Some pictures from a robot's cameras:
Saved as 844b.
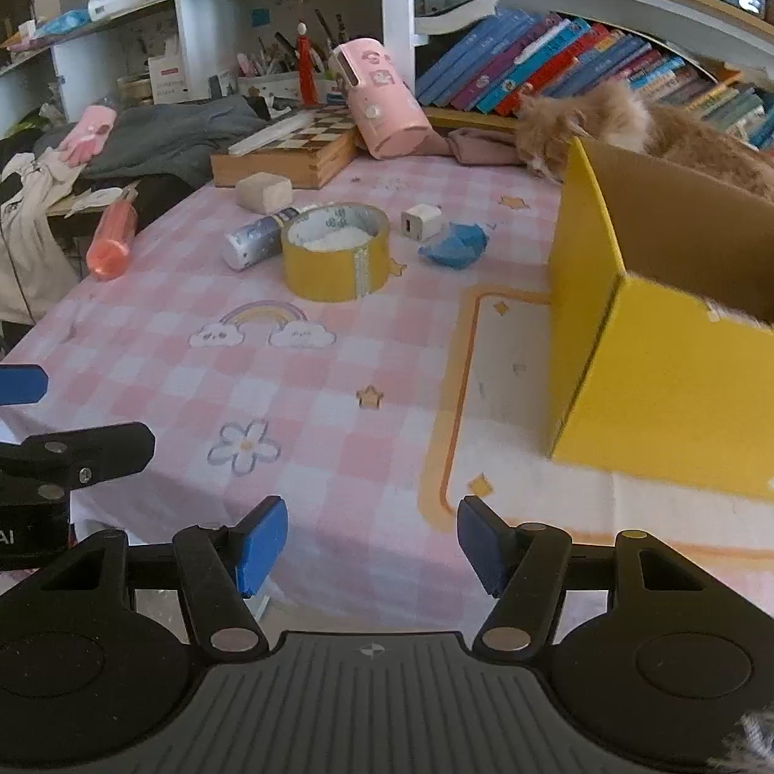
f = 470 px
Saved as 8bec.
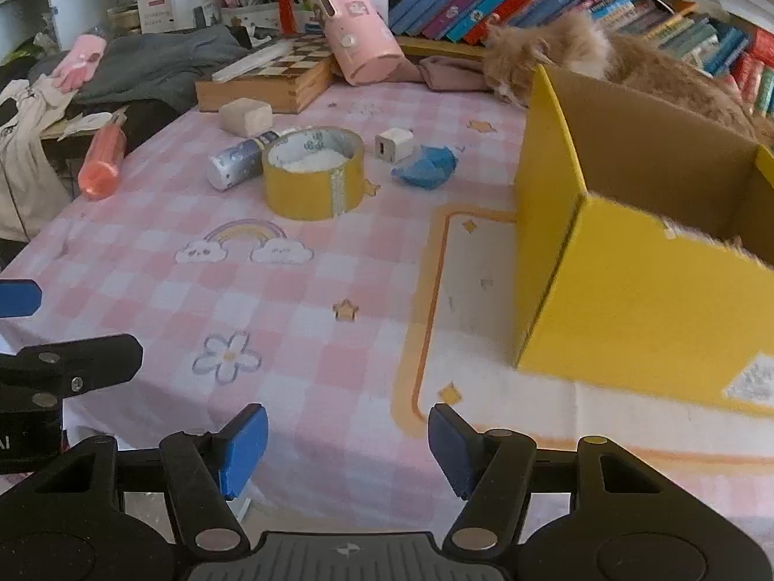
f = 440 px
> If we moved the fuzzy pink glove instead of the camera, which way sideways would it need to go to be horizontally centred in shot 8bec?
Right
